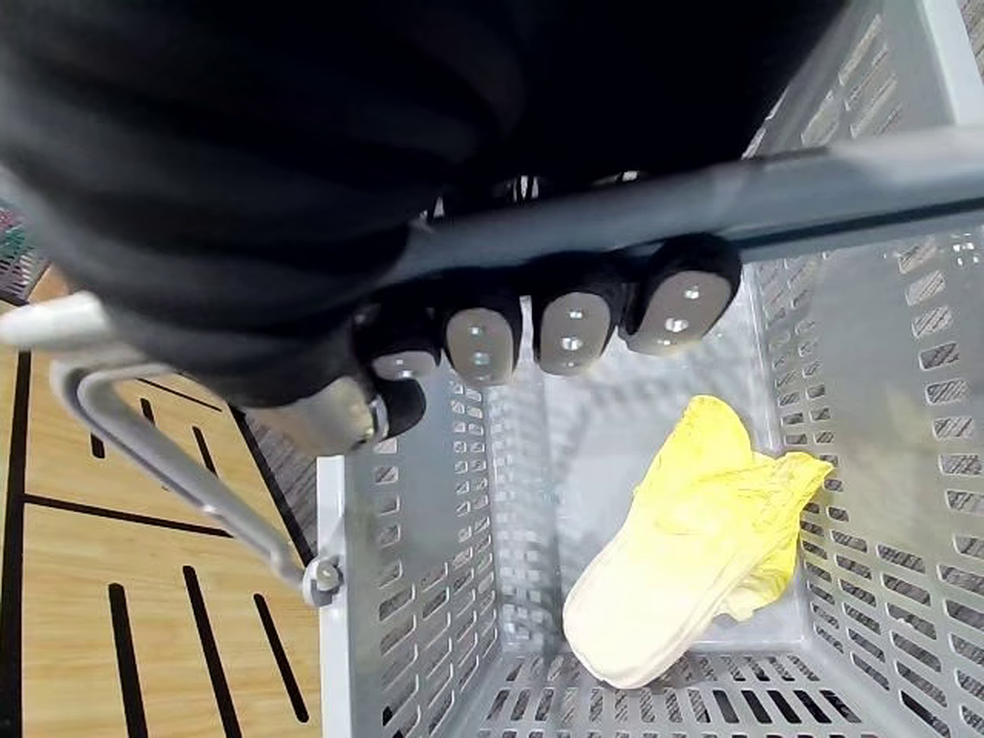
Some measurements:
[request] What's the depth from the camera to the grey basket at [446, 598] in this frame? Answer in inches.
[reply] Estimated at 10.7 in.
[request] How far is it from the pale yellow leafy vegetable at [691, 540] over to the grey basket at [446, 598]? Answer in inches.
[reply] Somewhere around 5.9 in.
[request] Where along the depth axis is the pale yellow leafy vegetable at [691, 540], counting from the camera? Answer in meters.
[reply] 0.279 m.
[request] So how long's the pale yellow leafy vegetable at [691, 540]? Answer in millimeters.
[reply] 167 mm or so.
